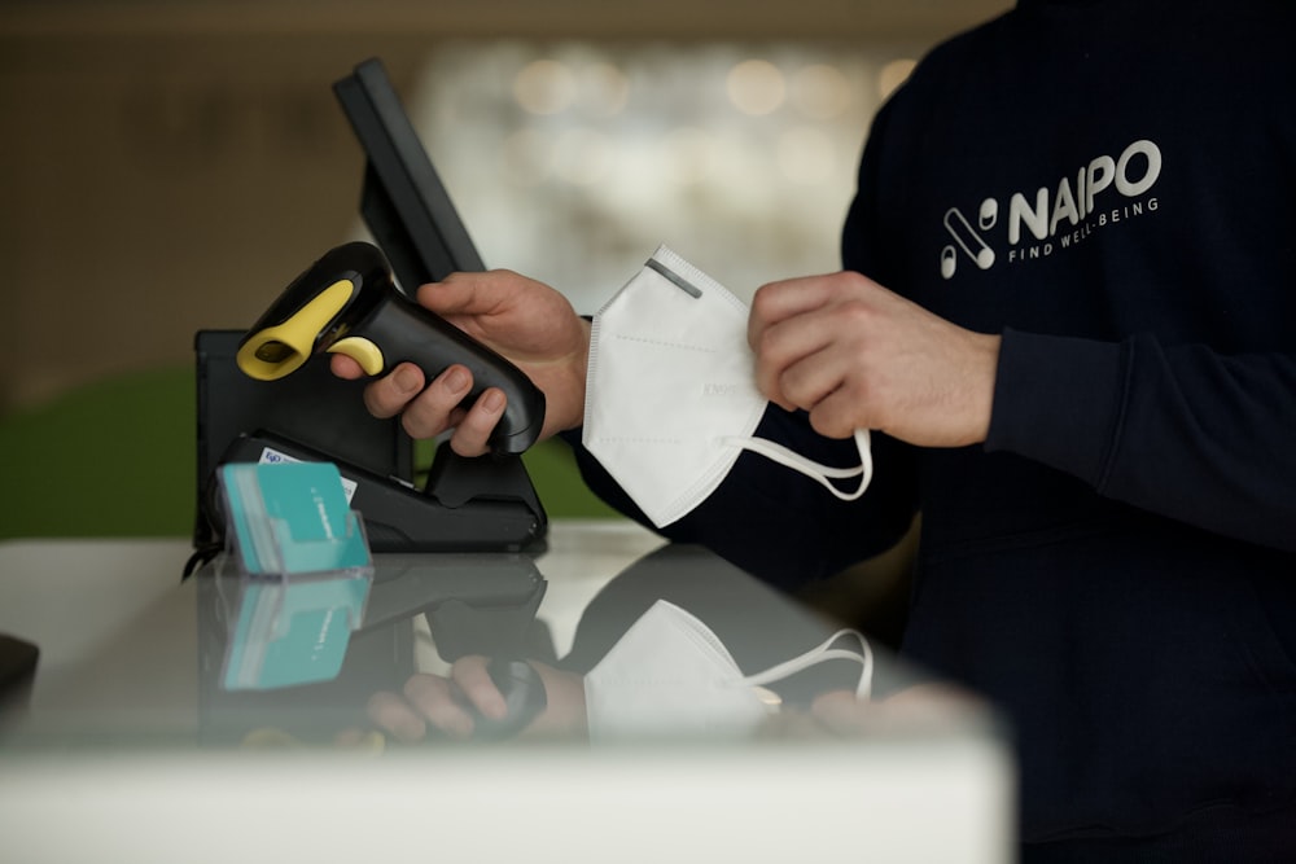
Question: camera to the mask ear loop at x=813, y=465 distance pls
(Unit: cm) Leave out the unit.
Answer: 111.0

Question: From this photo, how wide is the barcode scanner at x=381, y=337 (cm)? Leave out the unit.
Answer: 6.2

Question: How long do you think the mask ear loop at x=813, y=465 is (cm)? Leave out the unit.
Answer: 8.4

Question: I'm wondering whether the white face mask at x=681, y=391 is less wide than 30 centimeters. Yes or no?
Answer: yes

